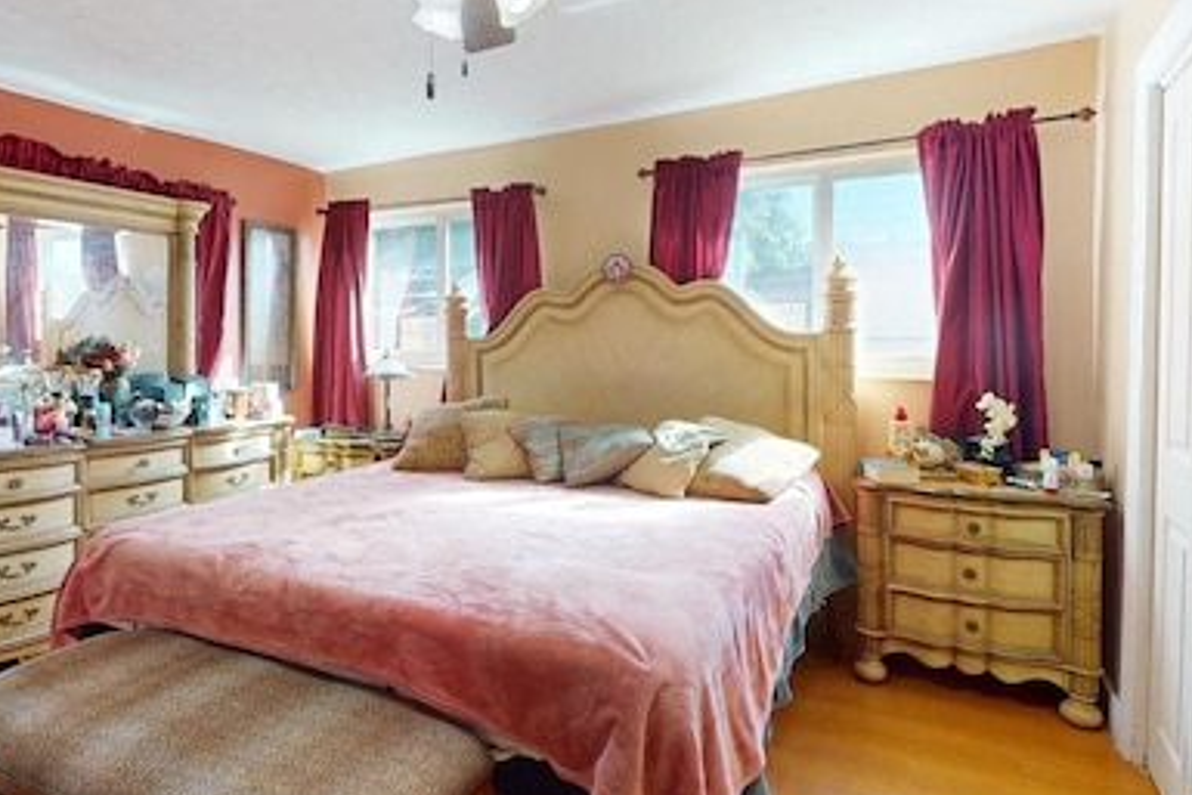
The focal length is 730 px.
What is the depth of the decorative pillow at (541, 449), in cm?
325.4
